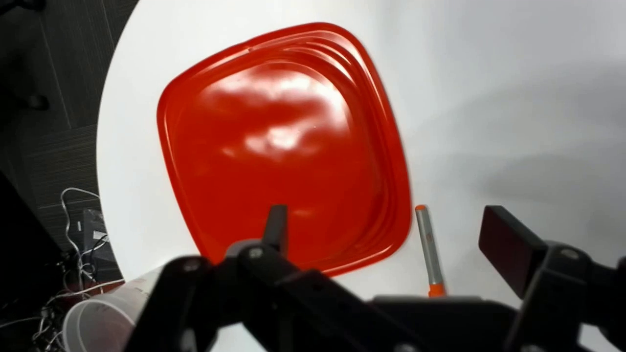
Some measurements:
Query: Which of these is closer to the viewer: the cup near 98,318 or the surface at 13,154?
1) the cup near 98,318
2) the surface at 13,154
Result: 1) the cup near 98,318
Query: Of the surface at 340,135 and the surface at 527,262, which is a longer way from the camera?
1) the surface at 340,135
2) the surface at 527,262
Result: 1) the surface at 340,135
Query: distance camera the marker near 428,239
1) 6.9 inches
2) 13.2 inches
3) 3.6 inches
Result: 2) 13.2 inches
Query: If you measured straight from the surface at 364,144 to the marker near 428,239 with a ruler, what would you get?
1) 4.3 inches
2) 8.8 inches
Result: 1) 4.3 inches
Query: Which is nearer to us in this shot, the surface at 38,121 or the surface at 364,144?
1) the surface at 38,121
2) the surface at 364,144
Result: 2) the surface at 364,144
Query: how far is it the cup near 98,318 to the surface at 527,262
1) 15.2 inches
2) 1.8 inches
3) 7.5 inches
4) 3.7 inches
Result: 1) 15.2 inches
